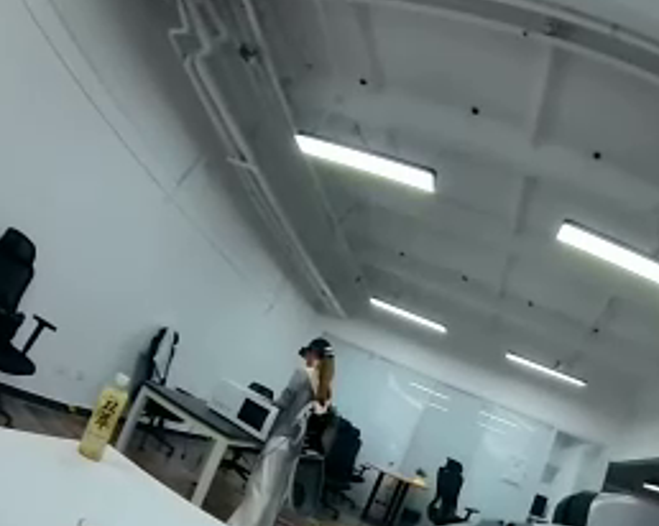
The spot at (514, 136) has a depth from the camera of 2.86 metres.
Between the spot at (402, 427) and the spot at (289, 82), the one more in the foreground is the spot at (289, 82).
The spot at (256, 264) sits 5.26 metres from the camera.
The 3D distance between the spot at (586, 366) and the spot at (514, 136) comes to 3.77 metres.
